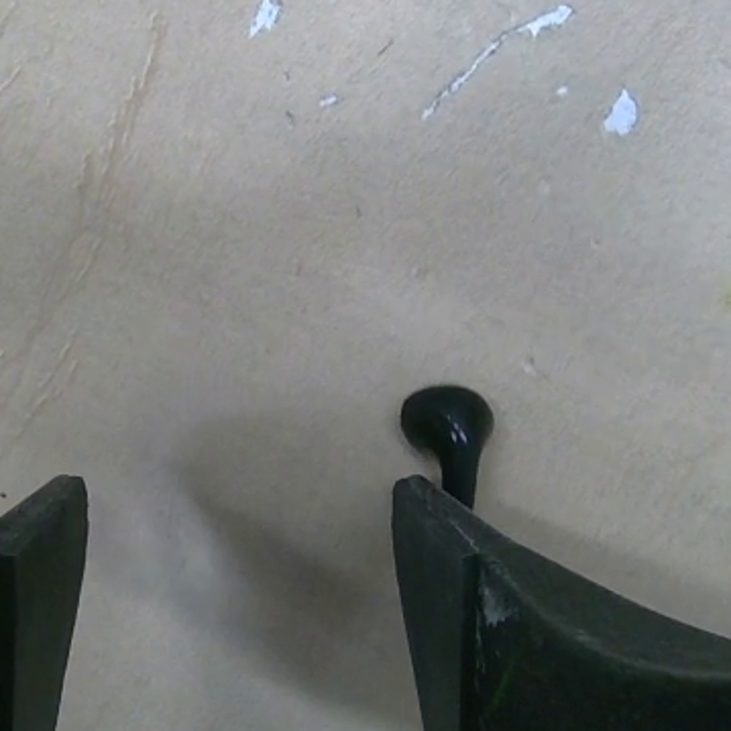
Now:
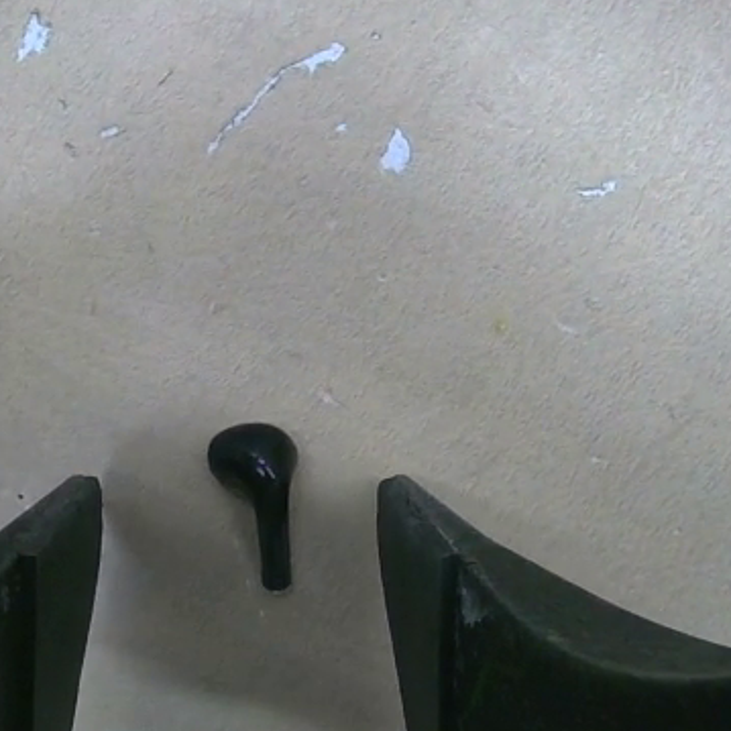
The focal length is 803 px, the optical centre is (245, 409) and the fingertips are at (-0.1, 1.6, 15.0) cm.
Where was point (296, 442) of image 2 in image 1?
[493, 410]
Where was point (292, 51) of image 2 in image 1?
[515, 16]
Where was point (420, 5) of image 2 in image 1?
out of view
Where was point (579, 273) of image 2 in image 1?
out of view
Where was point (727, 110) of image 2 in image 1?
out of view
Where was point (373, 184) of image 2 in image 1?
[593, 147]
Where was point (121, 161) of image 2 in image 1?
[336, 129]
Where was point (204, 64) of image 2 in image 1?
[425, 32]
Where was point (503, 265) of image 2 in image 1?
out of view
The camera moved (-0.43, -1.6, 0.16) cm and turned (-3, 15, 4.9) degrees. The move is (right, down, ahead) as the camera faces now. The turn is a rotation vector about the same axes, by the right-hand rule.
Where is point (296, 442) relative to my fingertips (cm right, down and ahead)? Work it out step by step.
Match in image 1: (493, 410)
Lens distortion: small
With the camera's turn undone = (493, 410) rotated by (3, -15, -4.9) degrees = (273, 357)
Disparity in y = 357 - 442 = -85 px
Pixels from centre = 357 - 409 = -52 px
Depth = (focal length * move down - pixels from centre * move ahead) / disparity = (803 * (-1.6) - (-52) * 0.16) / (-85) = (-1284.8 - (-8.32)) / (-85) = -1276.48 / (-85) = 15.0 cm
Right of the camera = (x - centre x) * depth / focal length = (296 - 245) * 15.0 / 803 = 1.0 cm
Down from the camera = (y - centre y) * depth / focal length = (442 - 409) * 15.0 / 803 = 0.6 cm
Offset = (right, down, depth) - fingertips = (1.0, 0.6, 15.0) - (-0.1, 1.6, 15.0) = (1.1, -1.0, 0.0) cm
Between the fingers? maybe
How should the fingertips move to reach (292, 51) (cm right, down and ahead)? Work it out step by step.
Match in image 1: (515, 16)
Lens distortion: small
With the camera's turn undone = (515, 16) rotated by (3, -15, -4.9) degrees = (265, -30)
Disparity in y = -30 - 51 = -81 px
Pixels from centre = -30 - 409 = -439 px
Depth = (focal length * move down - pixels from centre * move ahead) / disparity = (803 * (-1.6) - (-439) * 0.16) / (-81) = (-1284.8 - (-70.24)) / (-81) = -1214.56 / (-81) = 15.0 cm
Right of the camera = (x - centre x) * depth / focal length = (292 - 245) * 15.0 / 803 = 0.9 cm
Down from the camera = (y - centre y) * depth / focal length = (51 - 409) * 15.0 / 803 = -6.7 cm
Offset = (right, down, depth) - fingertips = (0.9, -6.7, 15.0) - (-0.1, 1.6, 15.0) = (1.0, -8.3, 0.0) cm
Between the fingers? no
